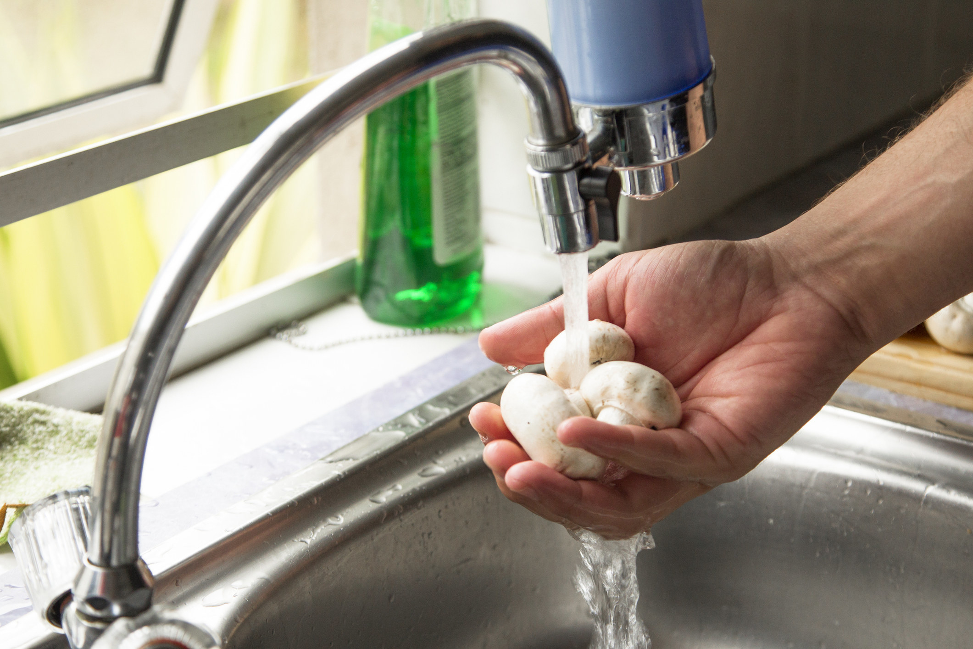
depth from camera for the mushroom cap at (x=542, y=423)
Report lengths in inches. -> About 22.6 inches.
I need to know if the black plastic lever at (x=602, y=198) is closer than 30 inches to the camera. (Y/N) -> Y.
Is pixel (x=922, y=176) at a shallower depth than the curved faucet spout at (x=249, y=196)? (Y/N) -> N.
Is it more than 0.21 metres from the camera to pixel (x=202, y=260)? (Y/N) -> Y.
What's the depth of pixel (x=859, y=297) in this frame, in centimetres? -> About 62.3 centimetres.
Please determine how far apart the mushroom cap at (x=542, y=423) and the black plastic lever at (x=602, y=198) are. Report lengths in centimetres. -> About 12.6 centimetres.
